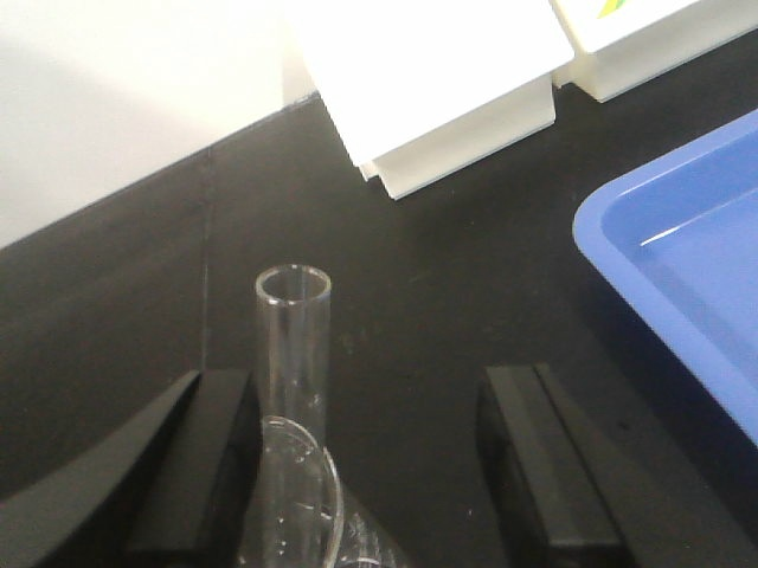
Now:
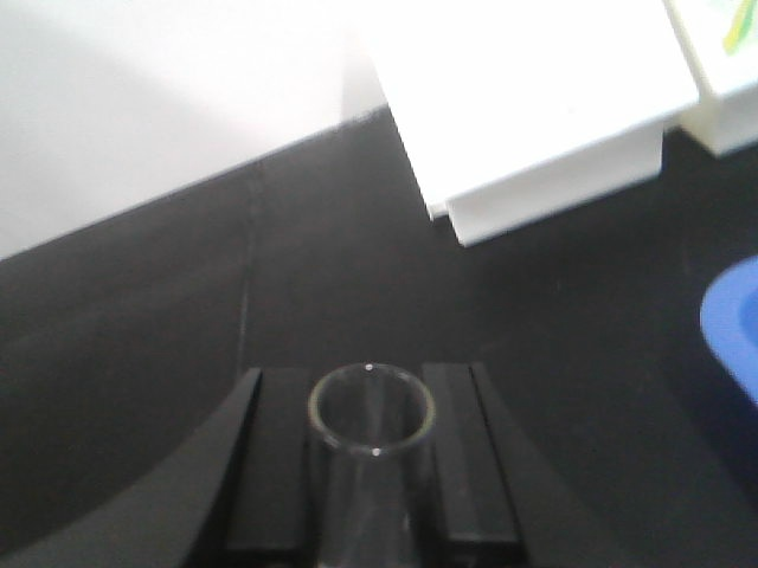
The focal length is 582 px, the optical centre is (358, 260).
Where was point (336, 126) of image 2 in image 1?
[280, 111]
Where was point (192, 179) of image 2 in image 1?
[148, 171]
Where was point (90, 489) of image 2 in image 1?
[80, 440]
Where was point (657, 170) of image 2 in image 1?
[552, 120]
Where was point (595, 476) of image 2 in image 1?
[498, 361]
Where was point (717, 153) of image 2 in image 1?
[601, 101]
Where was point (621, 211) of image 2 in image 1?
[523, 157]
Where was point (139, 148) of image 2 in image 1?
[94, 145]
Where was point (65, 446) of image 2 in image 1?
[53, 411]
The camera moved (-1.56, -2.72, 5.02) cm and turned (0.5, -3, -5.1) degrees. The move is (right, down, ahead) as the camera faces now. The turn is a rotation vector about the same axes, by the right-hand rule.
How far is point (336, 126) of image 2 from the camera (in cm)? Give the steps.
Same point in image 1: (280, 111)
Lens distortion: small
Corrected for the turn = (280, 111) rotated by (-0.5, 3, 5.1) degrees = (324, 112)
Parallax in y = 112 - 126 = -14 px
Pixels from centre = 112 - 260 = -148 px
Depth = (focal length * move down - pixels from centre * move ahead) / parallax = (582 * (-2.72) - (-148) * 5.02) / (-14) = (-1583.04 - (-742.96)) / (-14) = -840.08 / (-14) = 60.0 cm
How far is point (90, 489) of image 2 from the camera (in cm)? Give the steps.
Same point in image 1: (80, 440)
Lens distortion: small
Corrected for the turn = (80, 440) rotated by (-0.5, 3, 5.1) degrees = (101, 418)
Parallax in y = 418 - 489 = -71 px
Pixels from centre = 418 - 260 = 158 px
Depth = (focal length * move down - pixels from centre * move ahead) / parallax = (582 * (-2.72) - 158 * 5.02) / (-71) = (-1583.04 - 793.16) / (-71) = -2376.2 / (-71) = 33.5 cm
